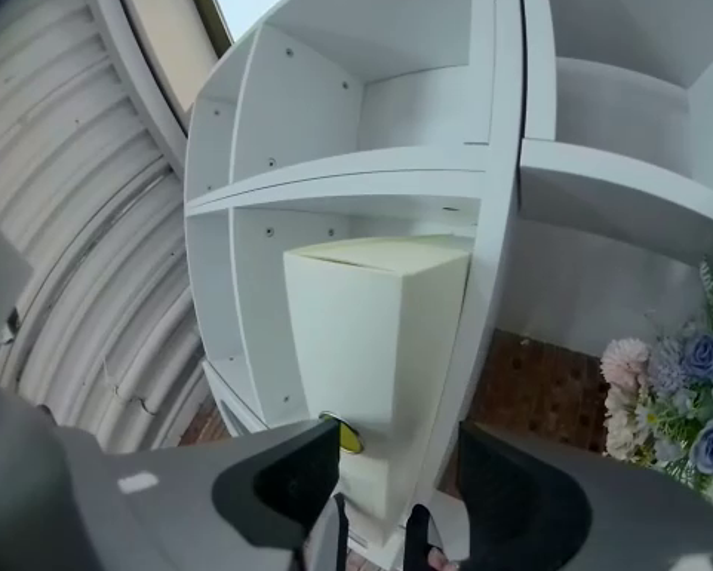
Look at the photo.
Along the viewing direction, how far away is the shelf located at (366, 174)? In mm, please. 147 mm
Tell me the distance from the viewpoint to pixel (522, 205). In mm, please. 174 mm
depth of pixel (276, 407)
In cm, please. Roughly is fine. 39 cm
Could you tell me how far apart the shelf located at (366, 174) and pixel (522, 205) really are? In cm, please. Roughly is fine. 15 cm
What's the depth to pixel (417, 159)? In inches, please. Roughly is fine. 5 in
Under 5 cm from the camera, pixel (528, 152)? no
